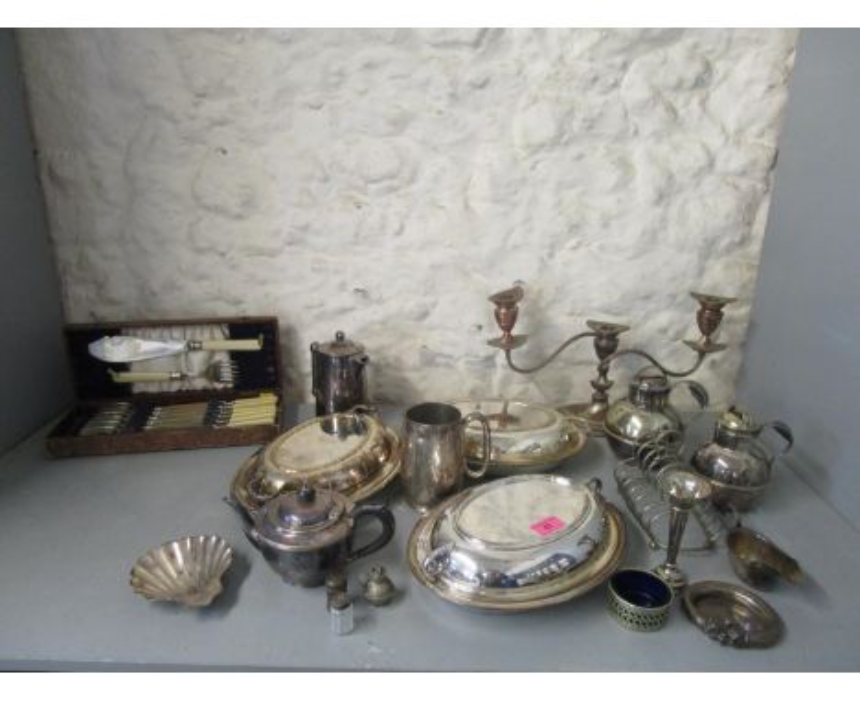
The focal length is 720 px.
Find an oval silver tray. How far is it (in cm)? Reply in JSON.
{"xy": [526, 592], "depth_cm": 88.1}
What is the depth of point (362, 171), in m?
1.309
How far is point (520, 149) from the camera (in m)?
1.299
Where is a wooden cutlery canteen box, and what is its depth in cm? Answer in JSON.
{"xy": [171, 386], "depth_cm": 134.0}
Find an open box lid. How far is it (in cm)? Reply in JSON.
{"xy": [188, 362], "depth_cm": 132.9}
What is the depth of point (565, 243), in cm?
135.6
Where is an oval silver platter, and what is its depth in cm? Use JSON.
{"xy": [524, 552], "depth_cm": 90.6}
